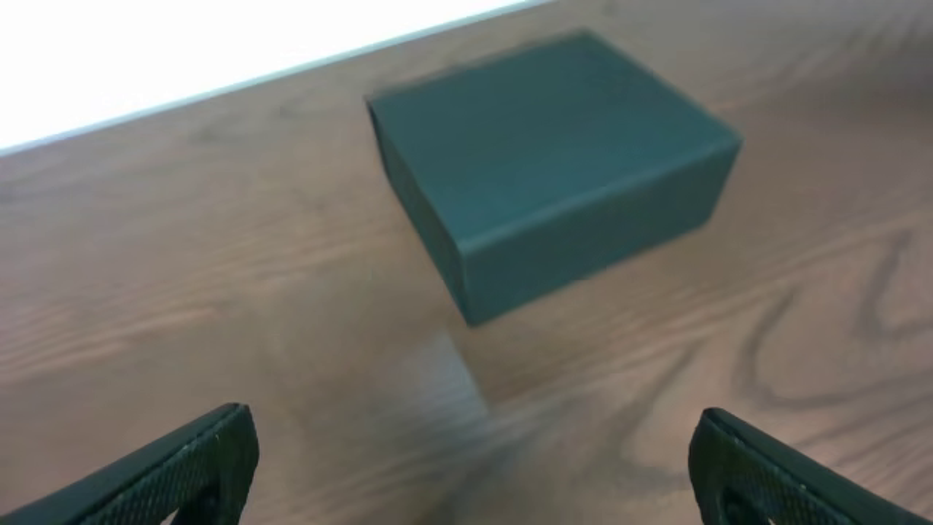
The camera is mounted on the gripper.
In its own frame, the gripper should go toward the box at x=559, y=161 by 5.5 cm right and 0.0 cm up.
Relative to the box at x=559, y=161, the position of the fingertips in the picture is lower.
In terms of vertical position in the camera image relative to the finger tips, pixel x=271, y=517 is further down.
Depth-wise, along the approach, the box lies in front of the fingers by 22.1 cm.
